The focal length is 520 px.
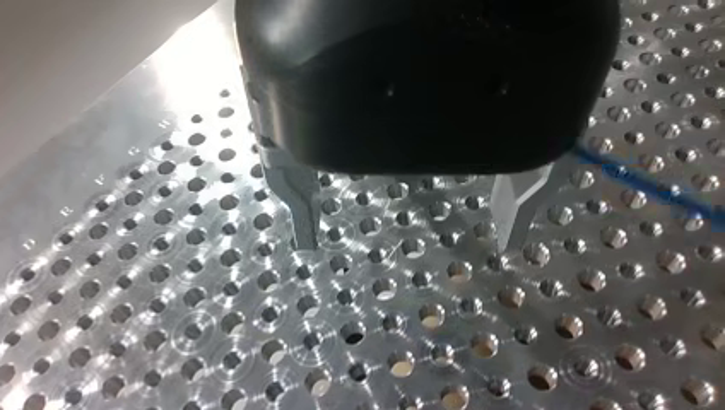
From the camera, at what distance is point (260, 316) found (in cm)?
19.1

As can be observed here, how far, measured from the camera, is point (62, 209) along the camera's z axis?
0.234 m

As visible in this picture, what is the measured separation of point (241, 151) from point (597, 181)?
0.502 feet

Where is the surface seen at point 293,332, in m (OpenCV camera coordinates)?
(-0.027, 0.040, 0.186)

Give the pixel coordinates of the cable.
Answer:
(643, 181)

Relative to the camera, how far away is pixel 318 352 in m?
0.180

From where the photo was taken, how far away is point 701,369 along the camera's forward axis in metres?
0.161

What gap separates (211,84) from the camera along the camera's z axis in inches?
10.59

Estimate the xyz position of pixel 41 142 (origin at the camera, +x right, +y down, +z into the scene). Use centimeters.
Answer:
(-16.4, -4.0, 26.2)

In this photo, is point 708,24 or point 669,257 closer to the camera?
point 669,257

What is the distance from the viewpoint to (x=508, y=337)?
0.572 ft

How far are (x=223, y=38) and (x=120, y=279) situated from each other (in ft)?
0.493

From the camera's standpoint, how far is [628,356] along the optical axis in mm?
168

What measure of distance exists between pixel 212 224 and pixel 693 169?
192mm

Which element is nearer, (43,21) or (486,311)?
(486,311)

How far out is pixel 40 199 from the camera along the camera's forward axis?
0.239 metres

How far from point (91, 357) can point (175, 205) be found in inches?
2.73

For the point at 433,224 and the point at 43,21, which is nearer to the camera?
the point at 433,224
